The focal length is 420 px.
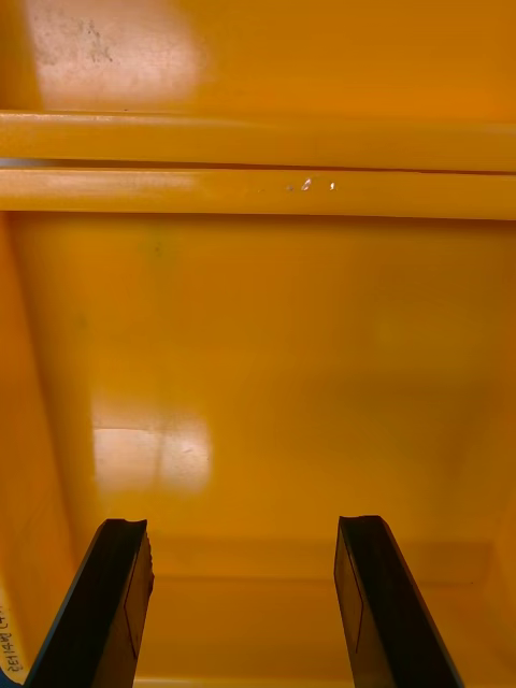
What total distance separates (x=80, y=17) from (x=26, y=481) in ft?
0.781

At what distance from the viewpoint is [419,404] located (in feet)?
0.828

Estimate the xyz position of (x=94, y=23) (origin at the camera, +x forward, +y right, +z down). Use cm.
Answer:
(18.3, -6.7, -13.6)

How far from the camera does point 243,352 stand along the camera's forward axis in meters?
0.241

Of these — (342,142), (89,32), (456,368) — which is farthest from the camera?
(456,368)

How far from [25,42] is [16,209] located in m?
0.091

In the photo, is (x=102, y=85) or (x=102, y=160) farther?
(x=102, y=85)

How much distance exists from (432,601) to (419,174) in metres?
0.305

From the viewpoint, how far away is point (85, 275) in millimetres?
225

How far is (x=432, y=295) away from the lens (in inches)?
8.91

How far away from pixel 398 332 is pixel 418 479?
0.107 meters

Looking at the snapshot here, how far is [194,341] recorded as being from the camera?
23.9cm

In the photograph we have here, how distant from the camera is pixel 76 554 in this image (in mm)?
303

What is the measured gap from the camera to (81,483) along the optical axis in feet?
0.914

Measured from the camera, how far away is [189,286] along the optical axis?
0.227 m

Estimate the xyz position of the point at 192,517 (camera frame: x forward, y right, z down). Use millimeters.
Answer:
(288, -37, 126)

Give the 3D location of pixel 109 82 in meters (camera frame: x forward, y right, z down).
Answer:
(0.191, -0.063, -0.115)

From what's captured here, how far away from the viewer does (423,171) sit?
0.147 metres

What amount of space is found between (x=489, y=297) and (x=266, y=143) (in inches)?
6.16

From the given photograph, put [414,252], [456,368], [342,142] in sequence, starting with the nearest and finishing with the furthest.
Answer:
[342,142] → [414,252] → [456,368]

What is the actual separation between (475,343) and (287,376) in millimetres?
108

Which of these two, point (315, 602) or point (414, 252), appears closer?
point (414, 252)

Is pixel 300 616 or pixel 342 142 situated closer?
pixel 342 142
